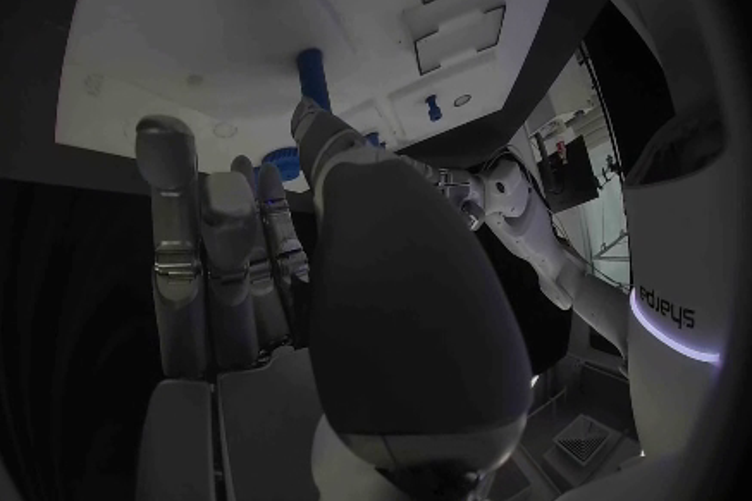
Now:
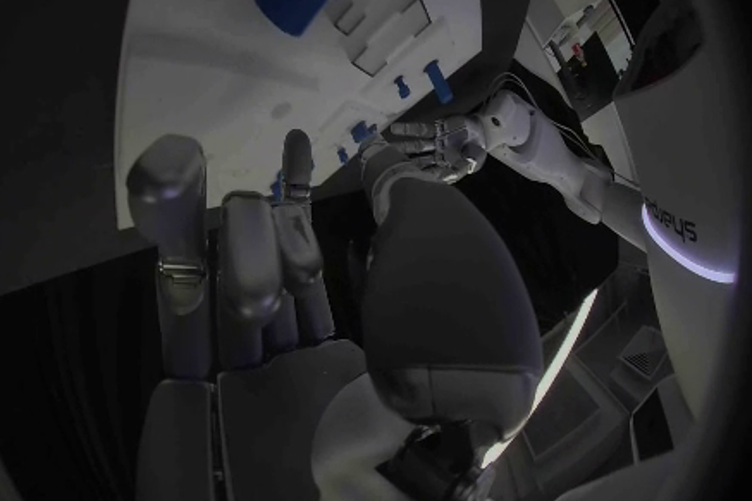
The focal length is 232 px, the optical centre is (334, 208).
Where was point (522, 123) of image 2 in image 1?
[522, 196]
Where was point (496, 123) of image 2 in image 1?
[500, 188]
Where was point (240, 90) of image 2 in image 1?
out of view
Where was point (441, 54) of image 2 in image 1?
[475, 92]
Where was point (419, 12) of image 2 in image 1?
[493, 24]
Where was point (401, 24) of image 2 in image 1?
[474, 28]
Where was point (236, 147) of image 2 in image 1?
[235, 85]
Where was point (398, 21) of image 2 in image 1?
[474, 21]
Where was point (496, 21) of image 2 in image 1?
[526, 84]
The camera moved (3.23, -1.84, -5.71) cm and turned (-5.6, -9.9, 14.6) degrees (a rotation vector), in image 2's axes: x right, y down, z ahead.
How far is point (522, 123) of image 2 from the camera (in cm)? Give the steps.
Same point in image 1: (522, 196)
Lens distortion: too large to triangulate
Depth ≈ 34.4 cm
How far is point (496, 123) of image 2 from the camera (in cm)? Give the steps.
Same point in image 1: (500, 188)
Lens distortion: too large to triangulate
Depth ≈ 35.8 cm
